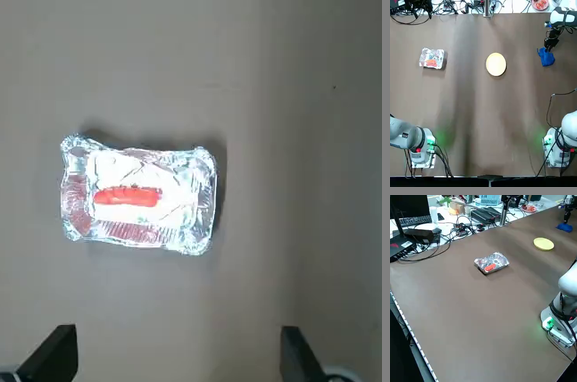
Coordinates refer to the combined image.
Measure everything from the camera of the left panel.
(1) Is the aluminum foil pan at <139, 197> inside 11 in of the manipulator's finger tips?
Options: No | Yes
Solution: No
